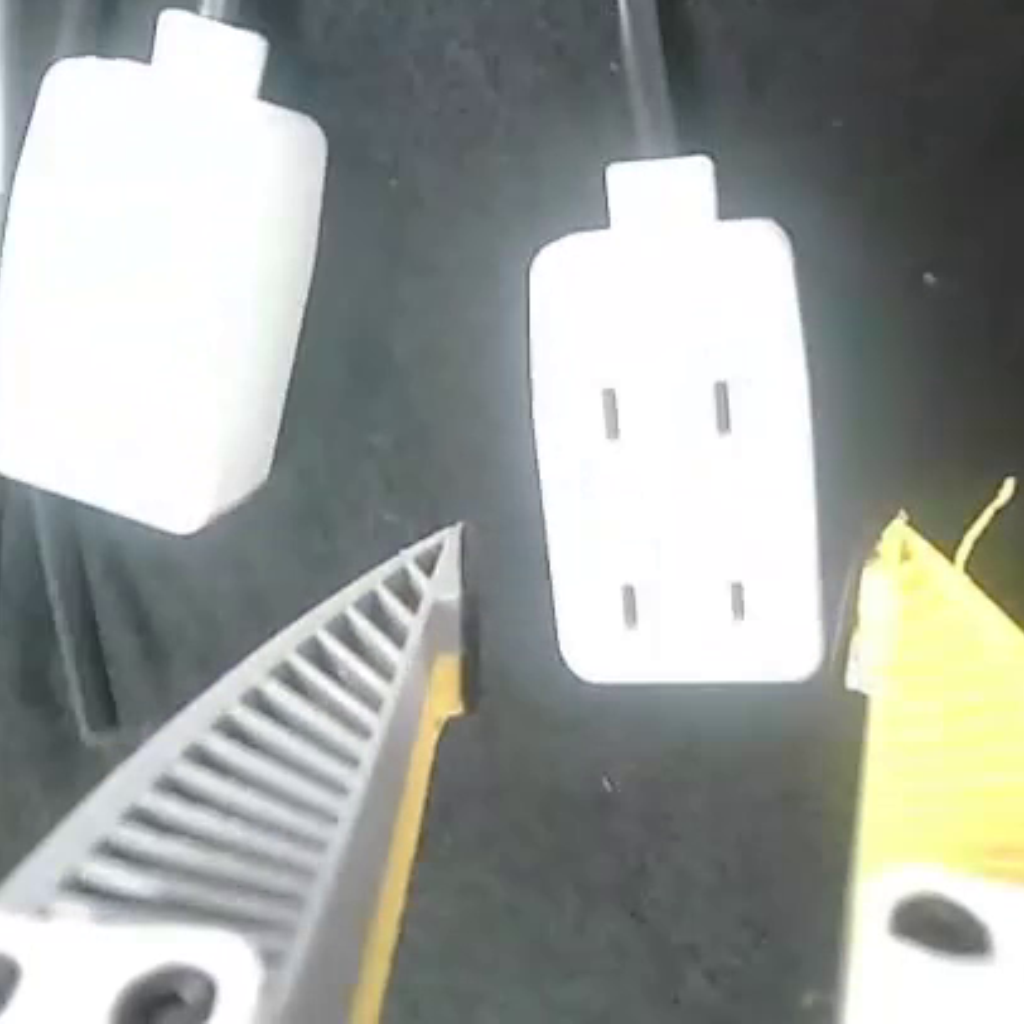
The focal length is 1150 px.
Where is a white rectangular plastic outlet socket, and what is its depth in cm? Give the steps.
Position in the image: (674, 422)
Edges: (534, 432), (810, 413)
Span in the image = sqrt((810 - 534)^2 + (432 - 413)^2) = 277 px
Actual span: about 2.7 cm
Depth = focal length * actual span / span in the image = 1150 * 2.7 / 277 = 11.2 cm
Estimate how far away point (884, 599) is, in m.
0.112
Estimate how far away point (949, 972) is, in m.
0.069
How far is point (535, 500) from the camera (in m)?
0.146
